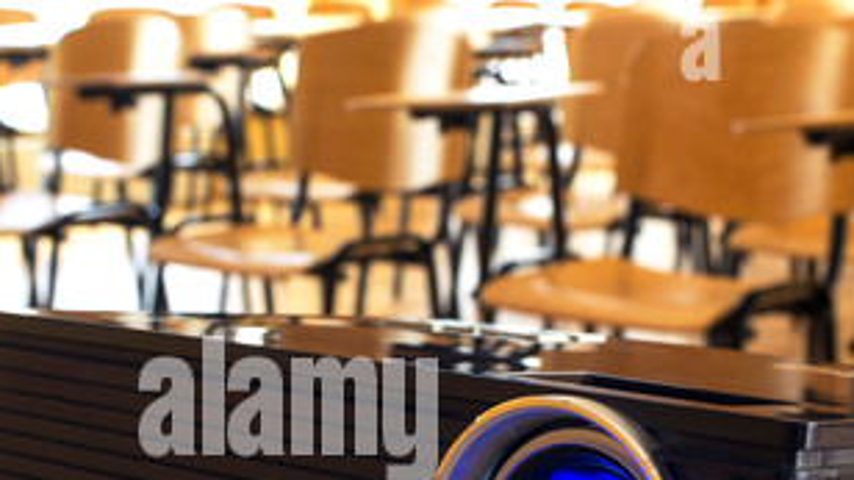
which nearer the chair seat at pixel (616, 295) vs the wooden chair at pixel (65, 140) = the chair seat
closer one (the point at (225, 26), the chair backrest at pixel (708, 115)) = the chair backrest at pixel (708, 115)
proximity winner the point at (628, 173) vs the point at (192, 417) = the point at (192, 417)
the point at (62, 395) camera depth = 2.56 m
